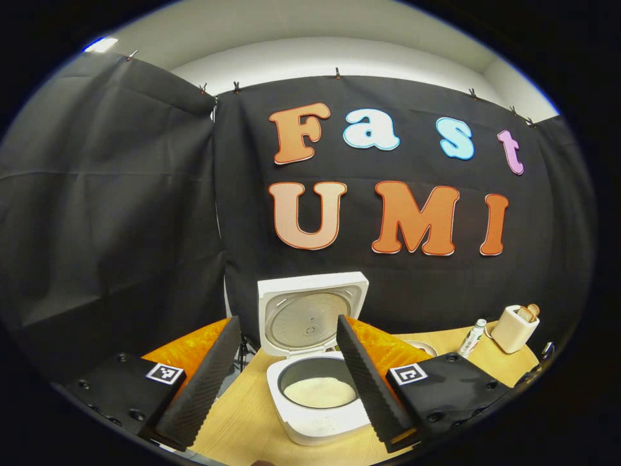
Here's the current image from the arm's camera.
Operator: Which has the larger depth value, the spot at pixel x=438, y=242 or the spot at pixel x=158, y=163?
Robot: The spot at pixel x=438, y=242
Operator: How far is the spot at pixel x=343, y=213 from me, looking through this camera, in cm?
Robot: 78.5 centimeters
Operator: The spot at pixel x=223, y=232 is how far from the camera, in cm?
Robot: 90.3 centimeters
